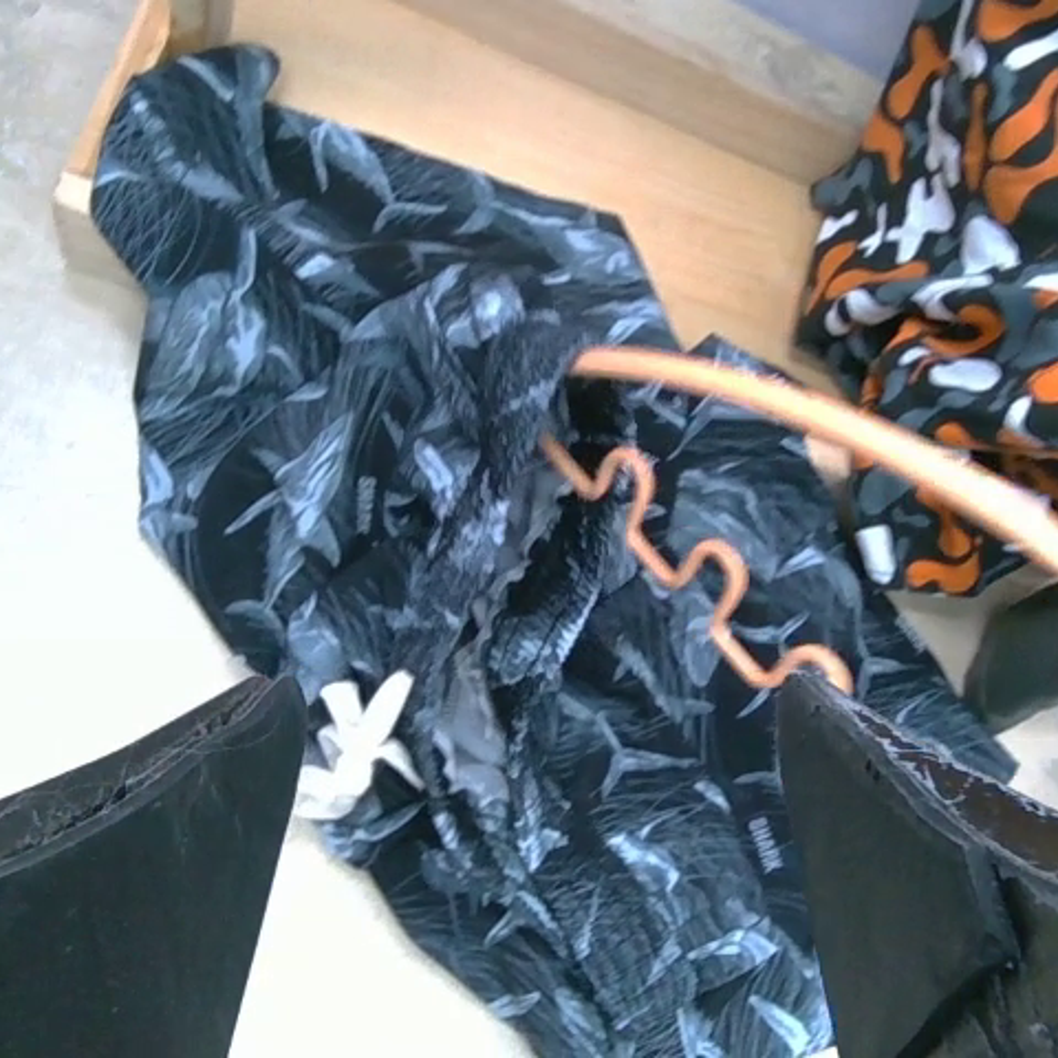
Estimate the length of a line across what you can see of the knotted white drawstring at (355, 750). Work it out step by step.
Real size ≈ 4.7 cm
Edge pixels: (349, 681), (359, 797)
Size in pixels = √((359 - 349)² + (797 - 681)²) = 116 px
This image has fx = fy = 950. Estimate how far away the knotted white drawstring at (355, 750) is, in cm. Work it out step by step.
Depth = focal length × real size / size in pixels = 950 × 4.7 / 116 = 38.5 cm
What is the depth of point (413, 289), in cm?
41.6
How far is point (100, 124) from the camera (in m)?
0.40
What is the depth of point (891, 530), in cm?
50.4
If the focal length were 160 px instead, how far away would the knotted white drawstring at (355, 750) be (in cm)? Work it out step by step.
Depth = focal length × real size / size in pixels = 160 × 4.7 / 116 = 6.5 cm
